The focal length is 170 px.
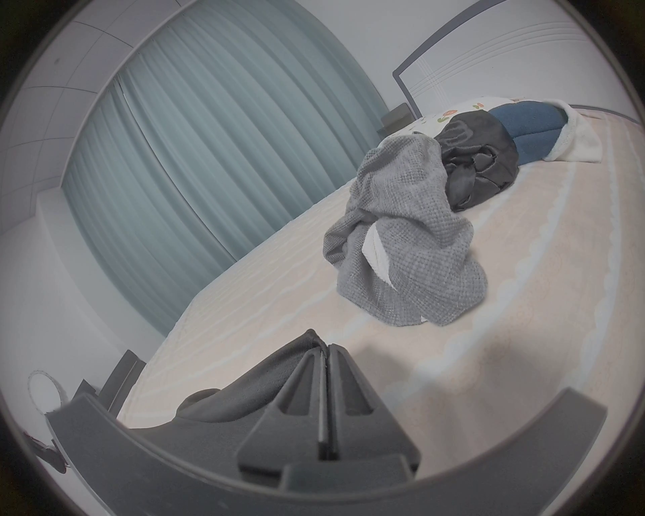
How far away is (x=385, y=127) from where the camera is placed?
3.708 feet

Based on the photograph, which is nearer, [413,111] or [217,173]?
[413,111]

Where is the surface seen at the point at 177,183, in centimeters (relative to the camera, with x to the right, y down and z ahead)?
(-118.7, -61.6, 109.7)

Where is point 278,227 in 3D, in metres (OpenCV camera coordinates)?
(-0.347, -0.249, 1.359)

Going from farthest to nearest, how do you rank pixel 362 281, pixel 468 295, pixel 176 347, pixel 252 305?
pixel 176 347, pixel 252 305, pixel 362 281, pixel 468 295

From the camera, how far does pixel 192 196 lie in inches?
45.67

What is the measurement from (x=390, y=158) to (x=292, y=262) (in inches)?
12.36

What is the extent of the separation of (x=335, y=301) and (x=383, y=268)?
3.23 inches

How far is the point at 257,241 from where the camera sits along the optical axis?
137.7 centimetres

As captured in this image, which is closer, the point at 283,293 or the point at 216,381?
the point at 216,381

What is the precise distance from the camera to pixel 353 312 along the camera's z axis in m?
0.17

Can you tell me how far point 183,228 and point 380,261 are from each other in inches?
64.29

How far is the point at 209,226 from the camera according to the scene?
4.190ft

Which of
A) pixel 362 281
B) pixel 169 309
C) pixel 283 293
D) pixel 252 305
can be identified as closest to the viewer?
pixel 362 281

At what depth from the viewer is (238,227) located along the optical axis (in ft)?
4.33

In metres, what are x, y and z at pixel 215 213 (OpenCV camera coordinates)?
(-0.859, -0.365, 1.245)

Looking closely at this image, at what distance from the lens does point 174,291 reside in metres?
1.39

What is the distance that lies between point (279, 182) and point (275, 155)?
0.699ft

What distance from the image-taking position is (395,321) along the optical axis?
130 millimetres

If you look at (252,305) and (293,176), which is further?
(293,176)

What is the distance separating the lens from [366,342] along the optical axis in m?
0.14

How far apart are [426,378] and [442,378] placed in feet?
0.03

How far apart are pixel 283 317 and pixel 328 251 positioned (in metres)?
0.12
